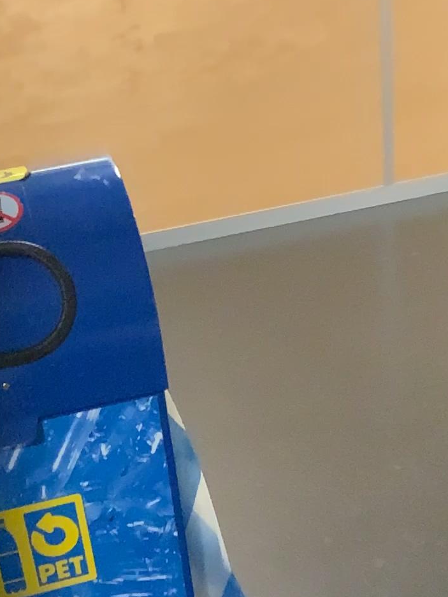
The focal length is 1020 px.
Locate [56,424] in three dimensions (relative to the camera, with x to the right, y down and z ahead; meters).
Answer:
(-0.19, 0.14, 1.15)

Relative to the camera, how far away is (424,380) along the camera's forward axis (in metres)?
2.93

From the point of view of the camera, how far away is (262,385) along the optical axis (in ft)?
9.83

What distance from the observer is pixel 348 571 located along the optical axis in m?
2.15

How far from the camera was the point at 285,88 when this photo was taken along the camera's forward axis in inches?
165

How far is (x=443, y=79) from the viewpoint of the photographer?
4372mm

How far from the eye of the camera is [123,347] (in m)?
1.13

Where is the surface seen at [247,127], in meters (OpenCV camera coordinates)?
(0.09, -0.68, 4.21)

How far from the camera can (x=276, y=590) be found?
82.6 inches

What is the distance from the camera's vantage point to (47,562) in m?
1.19

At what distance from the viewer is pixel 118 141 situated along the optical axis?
409cm

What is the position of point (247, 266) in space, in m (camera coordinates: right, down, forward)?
(0.09, -0.12, 3.96)

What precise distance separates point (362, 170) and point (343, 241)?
444mm
